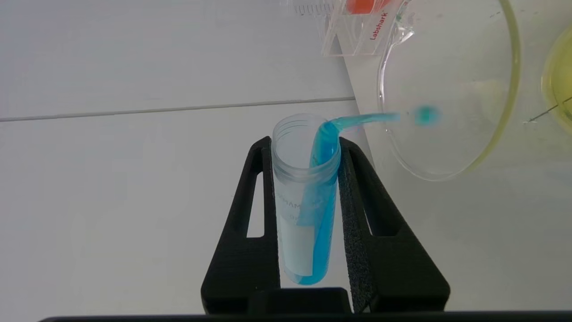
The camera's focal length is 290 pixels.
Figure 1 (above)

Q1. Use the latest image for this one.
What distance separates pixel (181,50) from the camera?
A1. about 448 mm

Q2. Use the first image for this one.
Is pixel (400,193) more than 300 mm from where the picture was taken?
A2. yes

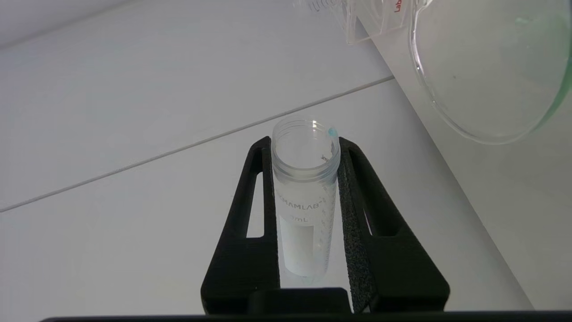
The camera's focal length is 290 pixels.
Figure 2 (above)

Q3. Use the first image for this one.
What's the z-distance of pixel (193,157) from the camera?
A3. about 391 mm

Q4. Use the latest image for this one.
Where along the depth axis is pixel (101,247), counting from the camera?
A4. about 402 mm

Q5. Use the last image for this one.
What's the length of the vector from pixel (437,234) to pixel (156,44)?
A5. about 540 mm

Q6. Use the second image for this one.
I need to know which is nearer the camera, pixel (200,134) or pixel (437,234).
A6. pixel (437,234)

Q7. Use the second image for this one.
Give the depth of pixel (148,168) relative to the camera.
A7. about 436 mm

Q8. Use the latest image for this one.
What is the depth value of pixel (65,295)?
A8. about 383 mm

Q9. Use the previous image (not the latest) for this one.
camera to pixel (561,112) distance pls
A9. about 165 mm

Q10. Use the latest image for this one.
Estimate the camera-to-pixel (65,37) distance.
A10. about 573 mm

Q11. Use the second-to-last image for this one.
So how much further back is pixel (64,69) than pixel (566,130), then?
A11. about 250 mm

